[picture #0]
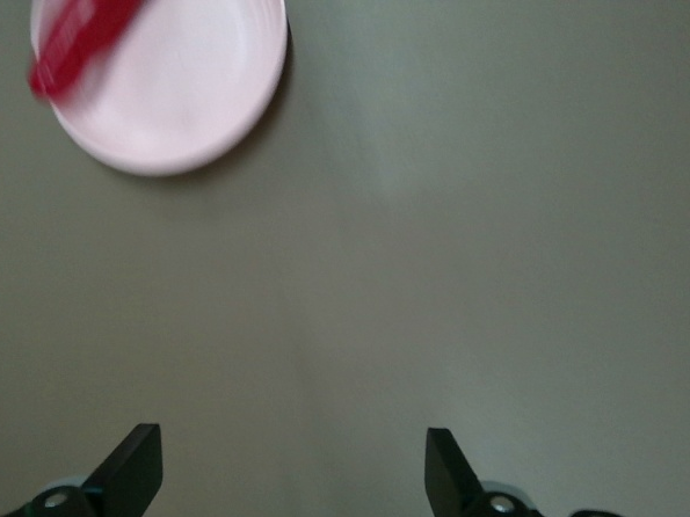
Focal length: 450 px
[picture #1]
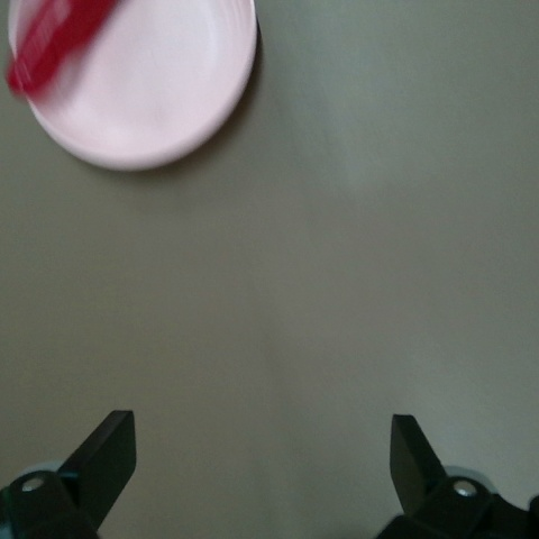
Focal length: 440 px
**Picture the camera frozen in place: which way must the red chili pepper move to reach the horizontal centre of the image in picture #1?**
right

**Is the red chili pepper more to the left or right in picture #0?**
left

